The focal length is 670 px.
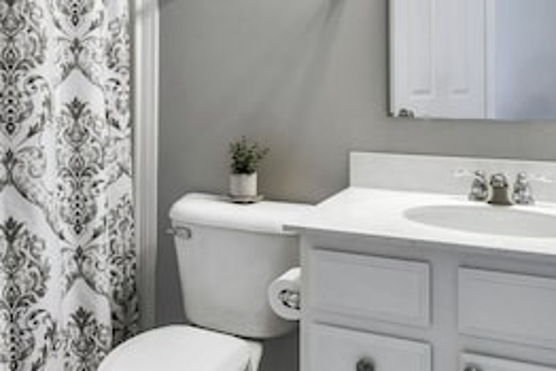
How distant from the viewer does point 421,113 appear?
1895 mm

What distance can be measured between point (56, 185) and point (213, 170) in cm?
52

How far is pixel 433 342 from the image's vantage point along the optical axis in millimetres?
1451

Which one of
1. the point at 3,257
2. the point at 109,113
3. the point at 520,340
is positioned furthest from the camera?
the point at 109,113

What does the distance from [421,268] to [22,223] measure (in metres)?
0.97

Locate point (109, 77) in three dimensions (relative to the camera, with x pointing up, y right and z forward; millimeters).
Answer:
(331, -520, 1991)

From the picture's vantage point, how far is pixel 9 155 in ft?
5.37

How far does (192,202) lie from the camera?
200cm

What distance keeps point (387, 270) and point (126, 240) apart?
3.27ft

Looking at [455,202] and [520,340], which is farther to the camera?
[455,202]

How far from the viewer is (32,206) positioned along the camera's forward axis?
170cm

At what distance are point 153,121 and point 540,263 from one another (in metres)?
1.25

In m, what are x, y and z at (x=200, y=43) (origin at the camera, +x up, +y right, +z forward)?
(0.45, -0.25, 2.09)

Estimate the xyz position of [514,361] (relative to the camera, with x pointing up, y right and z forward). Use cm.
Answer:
(-32, 43, 140)

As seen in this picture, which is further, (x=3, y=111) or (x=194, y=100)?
(x=194, y=100)

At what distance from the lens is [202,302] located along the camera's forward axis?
6.42 feet

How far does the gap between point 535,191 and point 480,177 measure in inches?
5.3

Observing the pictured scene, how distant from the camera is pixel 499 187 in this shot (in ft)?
5.74

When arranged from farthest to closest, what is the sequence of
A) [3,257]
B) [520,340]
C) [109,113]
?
[109,113] → [3,257] → [520,340]

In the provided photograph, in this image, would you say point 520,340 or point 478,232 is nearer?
point 520,340

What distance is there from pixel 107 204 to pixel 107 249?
133 millimetres

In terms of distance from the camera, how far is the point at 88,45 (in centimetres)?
186

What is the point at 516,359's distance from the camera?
1400mm
